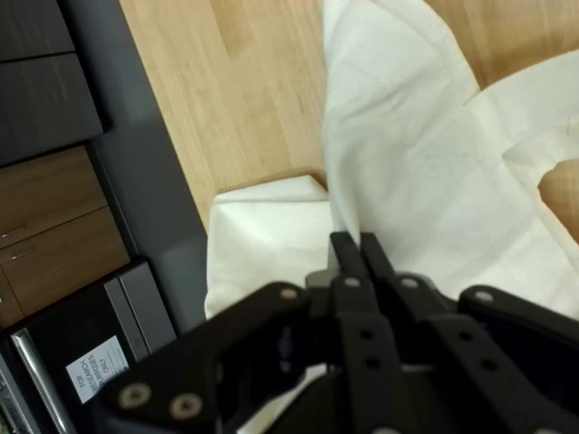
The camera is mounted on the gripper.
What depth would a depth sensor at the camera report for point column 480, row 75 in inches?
Roughly 8.2 inches

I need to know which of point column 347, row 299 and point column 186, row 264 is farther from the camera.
Point column 186, row 264

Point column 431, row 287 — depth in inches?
Roughly 5.0 inches

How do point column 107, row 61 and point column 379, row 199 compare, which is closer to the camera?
Point column 379, row 199

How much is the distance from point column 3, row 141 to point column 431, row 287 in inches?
Roughly 86.9 inches

